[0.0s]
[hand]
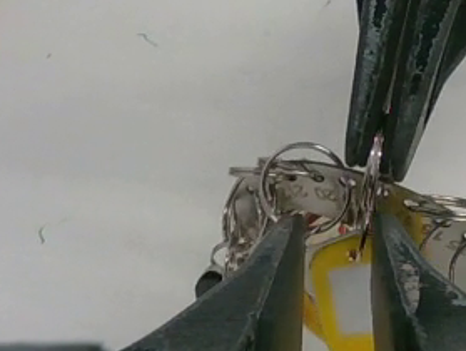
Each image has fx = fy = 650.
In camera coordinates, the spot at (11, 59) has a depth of 16.2 inches.
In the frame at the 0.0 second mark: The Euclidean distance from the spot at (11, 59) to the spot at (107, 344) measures 7.9 inches.
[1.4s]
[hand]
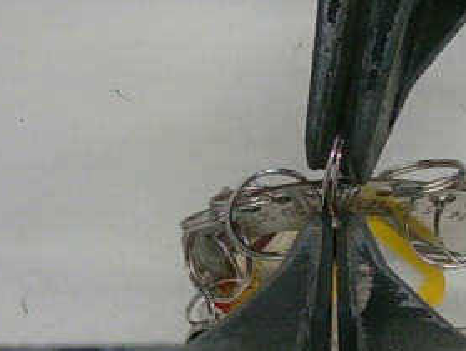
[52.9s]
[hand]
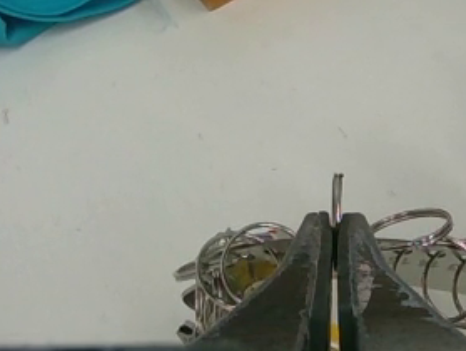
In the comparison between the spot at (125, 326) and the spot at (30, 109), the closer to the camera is the spot at (125, 326).
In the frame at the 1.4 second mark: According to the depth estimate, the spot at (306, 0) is 16.7 inches from the camera.
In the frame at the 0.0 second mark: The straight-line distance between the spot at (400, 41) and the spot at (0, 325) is 9.6 inches.
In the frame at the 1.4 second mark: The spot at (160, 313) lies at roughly 12.1 inches from the camera.
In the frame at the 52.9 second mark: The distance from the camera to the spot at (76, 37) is 15.7 inches.
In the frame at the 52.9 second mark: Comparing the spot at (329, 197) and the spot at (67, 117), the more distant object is the spot at (67, 117).
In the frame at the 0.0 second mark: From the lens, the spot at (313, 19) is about 15.3 inches away.
